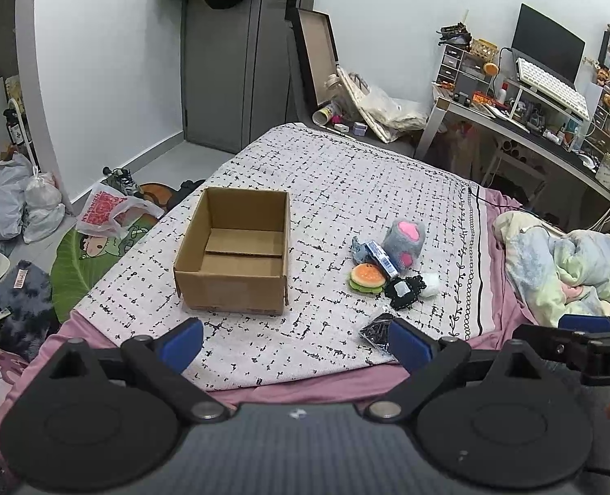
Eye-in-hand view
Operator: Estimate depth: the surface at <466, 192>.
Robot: I'd estimate 81.0 cm.
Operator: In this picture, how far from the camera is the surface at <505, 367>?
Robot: Its depth is about 7.1 cm.
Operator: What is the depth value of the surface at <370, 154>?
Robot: Around 89.3 cm.
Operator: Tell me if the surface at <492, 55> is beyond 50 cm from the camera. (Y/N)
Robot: Y.
